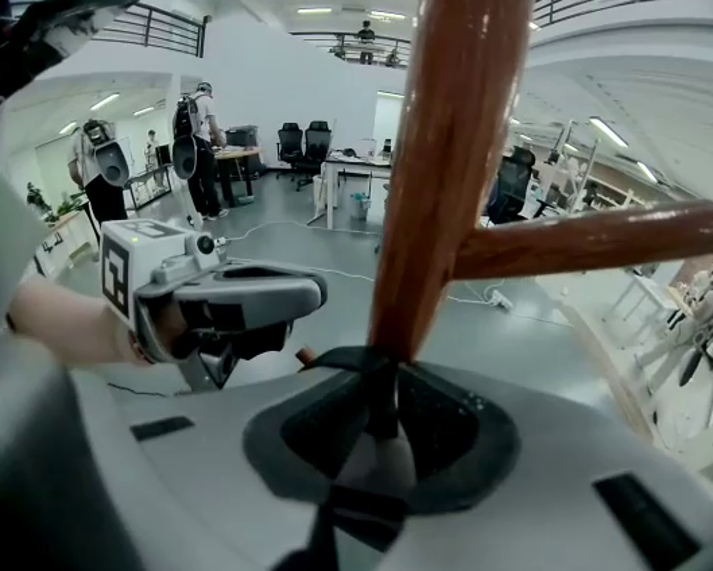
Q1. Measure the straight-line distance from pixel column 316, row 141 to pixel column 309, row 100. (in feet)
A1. 4.1 feet

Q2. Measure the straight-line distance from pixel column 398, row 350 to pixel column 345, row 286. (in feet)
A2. 5.4 feet

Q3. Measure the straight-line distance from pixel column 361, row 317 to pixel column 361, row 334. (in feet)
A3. 0.5 feet

